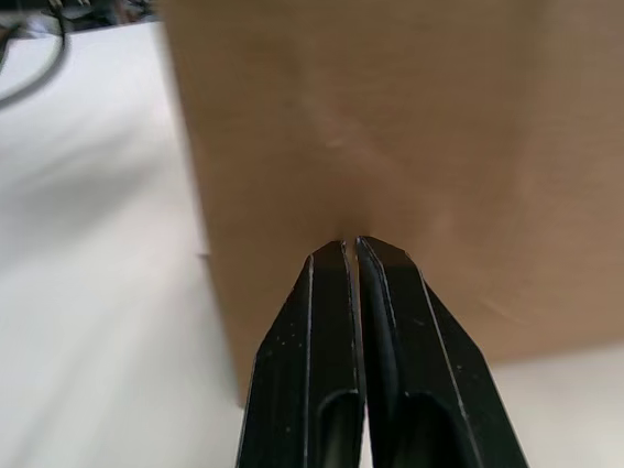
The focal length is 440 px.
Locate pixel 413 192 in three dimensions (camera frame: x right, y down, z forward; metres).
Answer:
(0.022, -0.009, 0.094)

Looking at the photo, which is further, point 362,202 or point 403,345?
point 362,202

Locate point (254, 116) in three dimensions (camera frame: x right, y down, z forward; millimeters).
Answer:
(-11, -23, 84)

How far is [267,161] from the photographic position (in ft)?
0.29

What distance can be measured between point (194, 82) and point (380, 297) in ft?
0.17

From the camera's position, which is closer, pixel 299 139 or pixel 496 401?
pixel 496 401

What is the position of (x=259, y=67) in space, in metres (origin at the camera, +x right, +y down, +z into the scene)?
(-0.010, -0.030, 0.079)

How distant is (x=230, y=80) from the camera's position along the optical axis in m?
0.08

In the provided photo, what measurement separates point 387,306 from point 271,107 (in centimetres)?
4.3

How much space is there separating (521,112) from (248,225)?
6.2 centimetres

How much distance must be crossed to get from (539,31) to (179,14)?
6.4 cm

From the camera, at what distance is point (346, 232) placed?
99 millimetres

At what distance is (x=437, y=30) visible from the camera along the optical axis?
0.08 m

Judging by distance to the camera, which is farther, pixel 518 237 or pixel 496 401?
pixel 518 237

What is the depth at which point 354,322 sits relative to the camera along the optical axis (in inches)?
2.61

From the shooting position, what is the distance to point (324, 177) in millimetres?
91

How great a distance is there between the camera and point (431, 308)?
0.221 ft

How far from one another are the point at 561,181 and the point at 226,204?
7.4 cm

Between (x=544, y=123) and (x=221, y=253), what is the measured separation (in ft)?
0.25

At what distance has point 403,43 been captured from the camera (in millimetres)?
78

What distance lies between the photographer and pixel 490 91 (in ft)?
0.27
